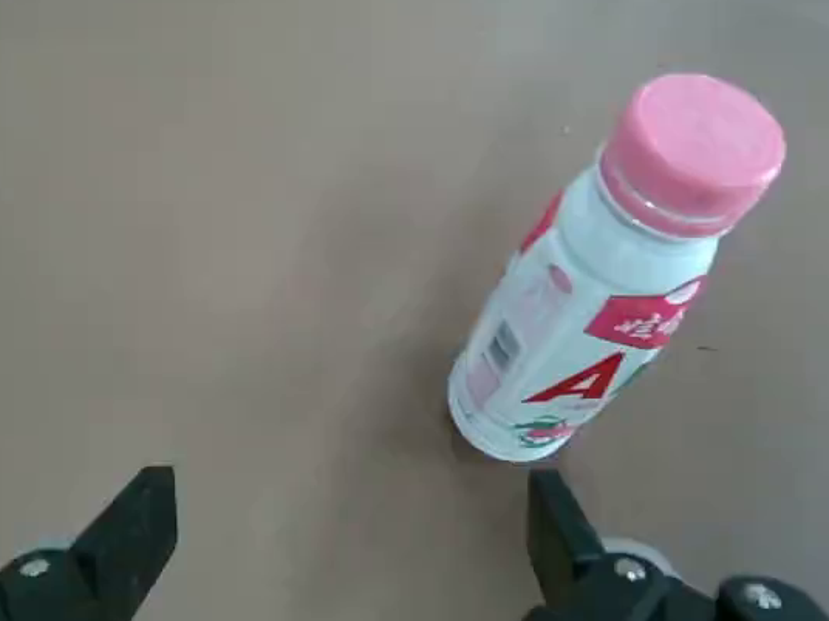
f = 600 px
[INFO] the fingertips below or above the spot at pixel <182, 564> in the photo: Above
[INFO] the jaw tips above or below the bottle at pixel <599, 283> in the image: Below
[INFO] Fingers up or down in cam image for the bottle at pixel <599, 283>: Up
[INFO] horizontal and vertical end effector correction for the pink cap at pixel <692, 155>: Right by 8.1 centimeters, up by 8.2 centimeters
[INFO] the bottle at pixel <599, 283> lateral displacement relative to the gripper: Right by 6.9 centimeters
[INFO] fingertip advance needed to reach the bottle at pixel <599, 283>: 2.5 centimeters
